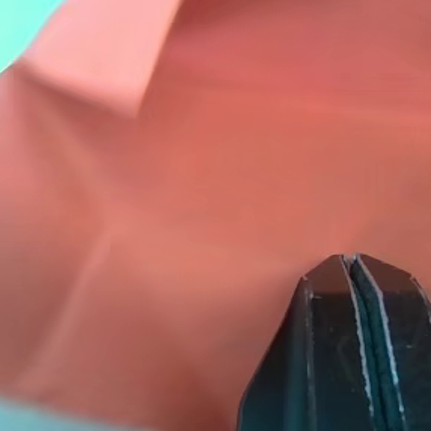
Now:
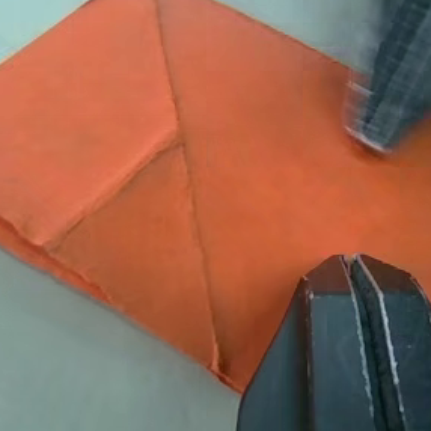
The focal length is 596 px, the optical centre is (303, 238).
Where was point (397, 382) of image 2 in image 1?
on the gripper
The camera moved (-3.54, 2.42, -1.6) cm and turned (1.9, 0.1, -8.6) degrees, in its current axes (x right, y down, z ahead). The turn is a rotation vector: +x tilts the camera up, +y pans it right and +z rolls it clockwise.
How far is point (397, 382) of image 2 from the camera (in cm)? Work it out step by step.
Match in image 1: it moves with the camera, so can't triangulate
Estimated depth ~ 6.3 cm
